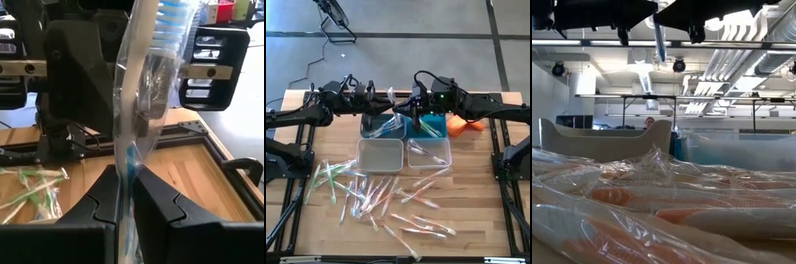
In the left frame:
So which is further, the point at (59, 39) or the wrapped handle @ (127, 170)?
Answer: the point at (59, 39)
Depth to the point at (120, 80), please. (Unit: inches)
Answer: 4 in
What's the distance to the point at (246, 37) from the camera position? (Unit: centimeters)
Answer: 16 cm
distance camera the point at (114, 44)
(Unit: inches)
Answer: 6 in
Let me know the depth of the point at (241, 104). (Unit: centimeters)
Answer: 247 cm
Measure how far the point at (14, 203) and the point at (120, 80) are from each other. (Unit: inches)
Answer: 19 in
